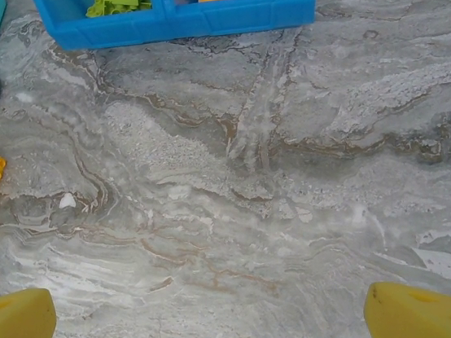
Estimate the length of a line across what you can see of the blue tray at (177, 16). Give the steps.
True size ≈ 30.4 cm
Edge pixels: (41, 17), (313, 17)
Apparent size = 313 - 41 = 272 px
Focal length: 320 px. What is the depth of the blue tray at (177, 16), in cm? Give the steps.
Depth = focal length · true size / apparent size = 320 · 30.4 / 272 = 35.8 cm
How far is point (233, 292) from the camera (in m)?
0.284
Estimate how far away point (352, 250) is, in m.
0.271
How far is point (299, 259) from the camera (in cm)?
27.9
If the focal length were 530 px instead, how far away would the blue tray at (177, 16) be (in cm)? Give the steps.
Depth = focal length · true size / apparent size = 530 · 30.4 / 272 = 59.2 cm
